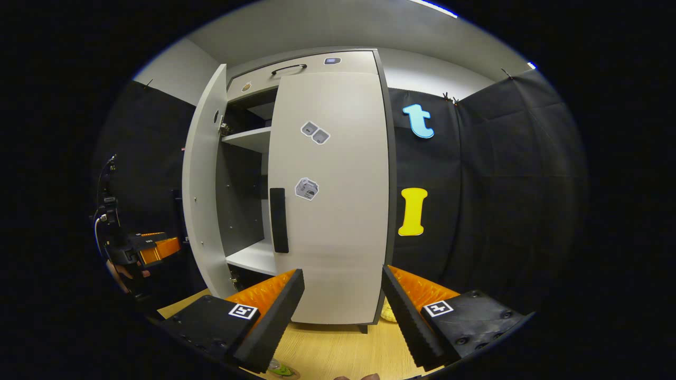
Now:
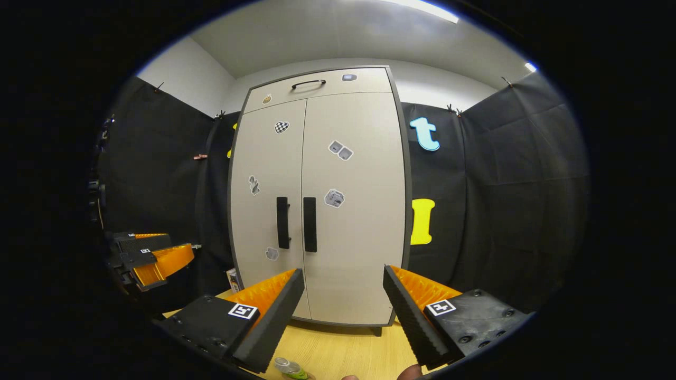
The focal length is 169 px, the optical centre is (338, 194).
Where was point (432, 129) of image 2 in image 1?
[426, 116]
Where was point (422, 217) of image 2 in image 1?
[413, 207]
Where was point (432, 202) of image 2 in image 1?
[424, 192]
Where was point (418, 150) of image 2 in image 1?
[411, 137]
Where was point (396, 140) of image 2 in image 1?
[380, 124]
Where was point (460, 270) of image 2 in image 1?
[452, 265]
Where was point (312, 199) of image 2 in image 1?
[280, 191]
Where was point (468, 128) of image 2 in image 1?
[464, 117]
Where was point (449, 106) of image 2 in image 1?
[445, 95]
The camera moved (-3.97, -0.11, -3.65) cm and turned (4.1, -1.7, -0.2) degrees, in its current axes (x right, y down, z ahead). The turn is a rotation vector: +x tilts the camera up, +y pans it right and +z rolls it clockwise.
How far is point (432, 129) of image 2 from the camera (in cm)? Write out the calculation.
In image 1: (426, 116)
Lens distortion: too large to triangulate
Depth ≈ 94.8 cm
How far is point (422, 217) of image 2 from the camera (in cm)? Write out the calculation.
In image 1: (413, 207)
Lens distortion: too large to triangulate
Depth ≈ 93.0 cm
